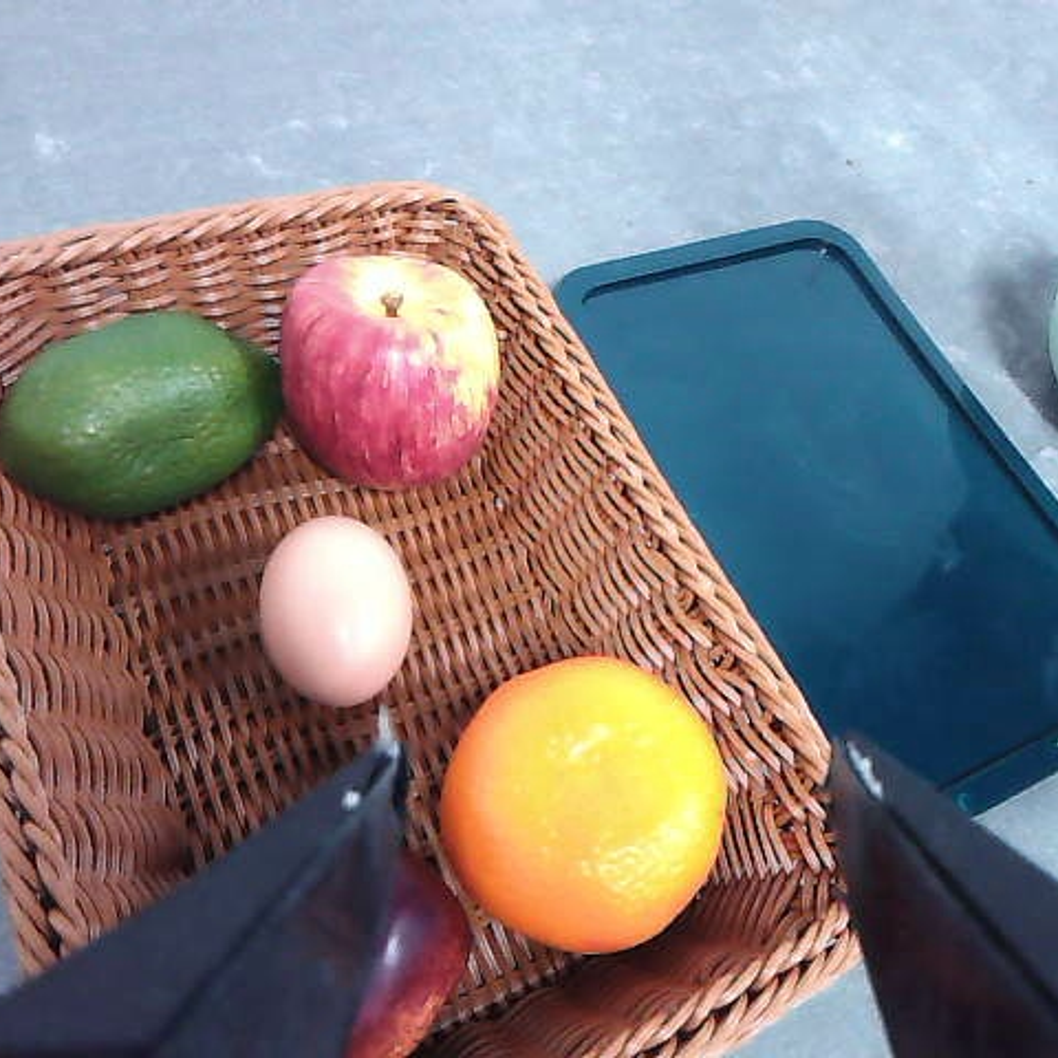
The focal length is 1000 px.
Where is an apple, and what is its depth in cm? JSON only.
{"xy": [391, 366], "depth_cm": 30.2}
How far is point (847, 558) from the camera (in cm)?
39.4
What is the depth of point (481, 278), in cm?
36.4
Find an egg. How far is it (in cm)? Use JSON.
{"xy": [338, 611], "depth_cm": 28.7}
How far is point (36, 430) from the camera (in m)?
0.286
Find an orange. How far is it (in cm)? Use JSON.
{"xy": [583, 805], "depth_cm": 25.2}
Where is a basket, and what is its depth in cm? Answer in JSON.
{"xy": [49, 664], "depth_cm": 26.4}
